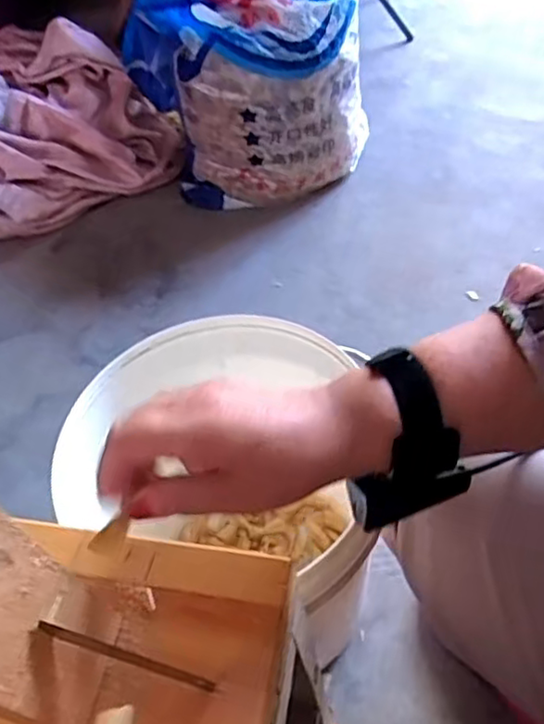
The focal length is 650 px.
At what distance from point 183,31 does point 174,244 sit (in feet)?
1.271

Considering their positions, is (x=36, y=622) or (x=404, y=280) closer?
(x=36, y=622)

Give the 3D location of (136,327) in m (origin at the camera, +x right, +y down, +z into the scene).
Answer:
(-0.235, -0.064, 1.155)

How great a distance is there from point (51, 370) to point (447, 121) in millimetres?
1027

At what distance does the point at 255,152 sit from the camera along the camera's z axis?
1.204 metres

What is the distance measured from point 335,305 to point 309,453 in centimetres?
83.1

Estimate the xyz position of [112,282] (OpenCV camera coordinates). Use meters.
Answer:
(-0.304, -0.155, 1.265)

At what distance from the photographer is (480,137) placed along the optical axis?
141.2 cm

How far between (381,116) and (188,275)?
2.077ft

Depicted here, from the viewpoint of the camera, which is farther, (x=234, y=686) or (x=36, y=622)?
(x=234, y=686)

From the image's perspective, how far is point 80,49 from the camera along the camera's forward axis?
1424 millimetres

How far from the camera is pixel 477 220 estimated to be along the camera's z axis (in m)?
1.217

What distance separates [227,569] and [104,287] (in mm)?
972

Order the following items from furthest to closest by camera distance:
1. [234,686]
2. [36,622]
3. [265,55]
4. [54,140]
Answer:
[54,140] → [265,55] → [234,686] → [36,622]

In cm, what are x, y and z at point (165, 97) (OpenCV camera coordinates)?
(-23.3, -58.6, 142.0)

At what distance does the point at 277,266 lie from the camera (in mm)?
1179

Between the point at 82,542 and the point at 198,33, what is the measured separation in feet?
3.158

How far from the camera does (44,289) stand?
1276 millimetres

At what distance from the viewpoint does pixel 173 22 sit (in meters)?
1.116

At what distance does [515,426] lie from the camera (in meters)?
0.338

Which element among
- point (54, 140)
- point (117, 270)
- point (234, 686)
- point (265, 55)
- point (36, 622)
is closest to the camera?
point (36, 622)

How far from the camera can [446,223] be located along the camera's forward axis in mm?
1224

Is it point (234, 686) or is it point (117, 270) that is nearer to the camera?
point (234, 686)
